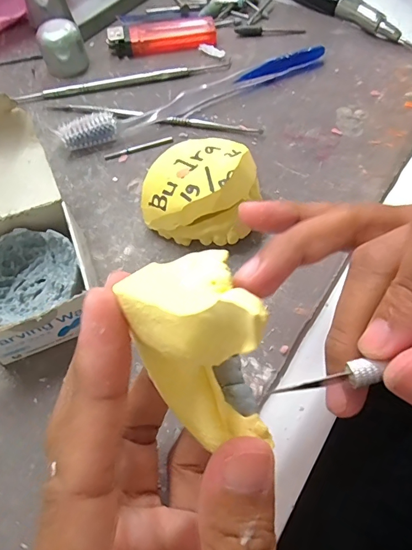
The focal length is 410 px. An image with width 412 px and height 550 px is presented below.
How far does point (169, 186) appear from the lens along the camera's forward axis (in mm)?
203

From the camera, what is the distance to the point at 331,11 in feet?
1.026

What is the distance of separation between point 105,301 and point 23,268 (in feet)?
0.426

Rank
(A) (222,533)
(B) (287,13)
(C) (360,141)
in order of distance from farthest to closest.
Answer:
(B) (287,13), (C) (360,141), (A) (222,533)

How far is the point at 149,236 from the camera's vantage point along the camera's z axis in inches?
8.78

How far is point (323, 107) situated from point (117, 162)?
0.455 feet

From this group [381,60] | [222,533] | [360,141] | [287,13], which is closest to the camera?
[222,533]

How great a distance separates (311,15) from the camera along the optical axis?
0.311m

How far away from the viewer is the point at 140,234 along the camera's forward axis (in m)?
0.225

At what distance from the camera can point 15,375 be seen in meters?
0.190

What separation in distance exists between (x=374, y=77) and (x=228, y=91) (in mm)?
101

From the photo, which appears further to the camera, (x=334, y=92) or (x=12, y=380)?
(x=334, y=92)

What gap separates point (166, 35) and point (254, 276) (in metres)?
0.250

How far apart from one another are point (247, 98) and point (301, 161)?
0.216 ft

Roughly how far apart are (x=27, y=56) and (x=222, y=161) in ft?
0.677

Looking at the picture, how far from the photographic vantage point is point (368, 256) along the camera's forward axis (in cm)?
13.0

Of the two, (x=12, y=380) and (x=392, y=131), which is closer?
(x=12, y=380)

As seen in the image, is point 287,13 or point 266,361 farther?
point 287,13

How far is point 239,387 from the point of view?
0.124 metres

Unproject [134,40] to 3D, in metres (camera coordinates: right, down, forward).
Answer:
(-0.052, -0.170, 0.294)

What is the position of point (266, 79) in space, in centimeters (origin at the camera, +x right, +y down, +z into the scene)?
(4.2, -13.5, 28.0)

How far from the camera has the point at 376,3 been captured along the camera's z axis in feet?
1.140

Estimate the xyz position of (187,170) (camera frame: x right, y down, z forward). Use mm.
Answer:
(-9, -52, 203)
